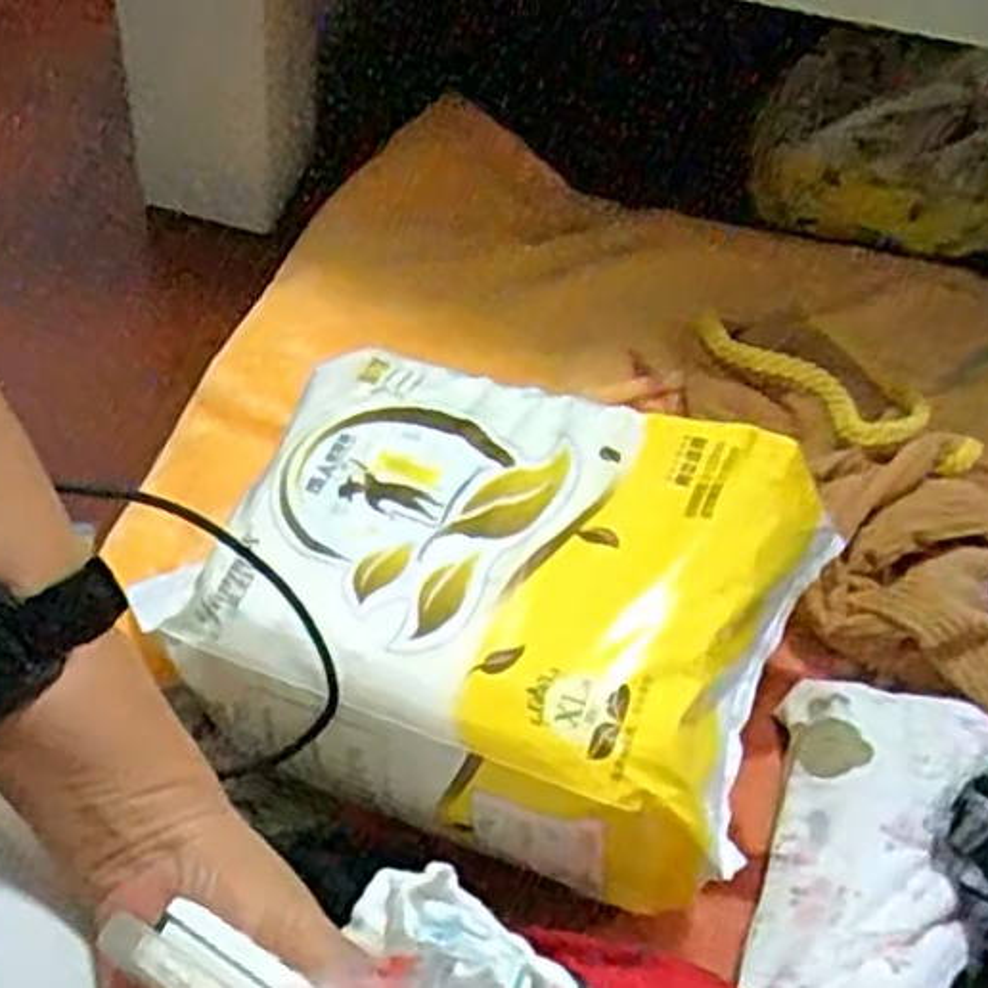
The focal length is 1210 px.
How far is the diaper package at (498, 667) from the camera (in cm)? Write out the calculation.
Edge pixels: (153, 624), (727, 801)
Actual size: about 31.1 cm
Apparent size = sqrt((727 - 153)^2 + (801 - 624)^2) = 601 px
Distance = focal length * actual size / apparent size = 1210 * 31.1 / 601 = 62.6 cm
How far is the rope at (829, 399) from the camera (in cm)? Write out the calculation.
Edge pixels: (700, 340), (983, 449)
Actual size: about 20.2 cm
Apparent size = sqrt((983 - 700)^2 + (449 - 340)^2) = 303 px
Distance = focal length * actual size / apparent size = 1210 * 20.2 / 303 = 80.7 cm
